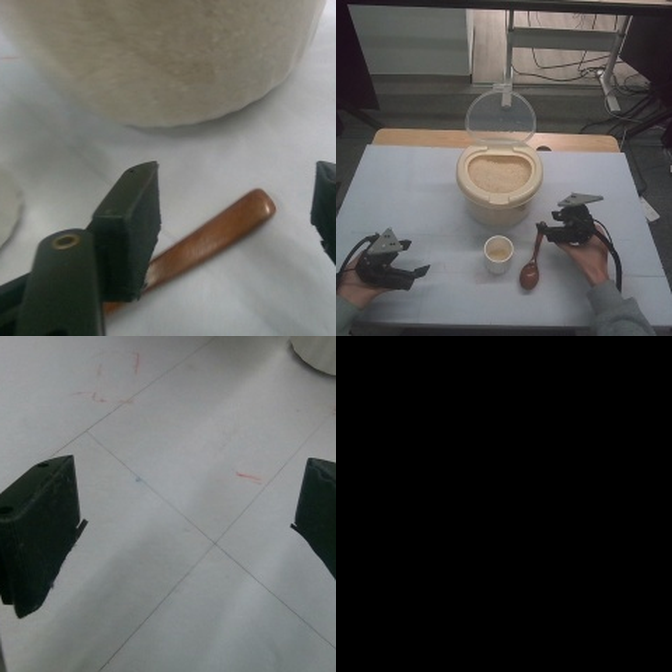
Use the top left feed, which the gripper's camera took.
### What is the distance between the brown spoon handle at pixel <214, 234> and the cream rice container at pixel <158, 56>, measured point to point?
around 7.8 cm

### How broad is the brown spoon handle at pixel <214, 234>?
around 1.3 cm

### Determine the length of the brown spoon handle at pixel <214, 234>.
around 6.7 cm

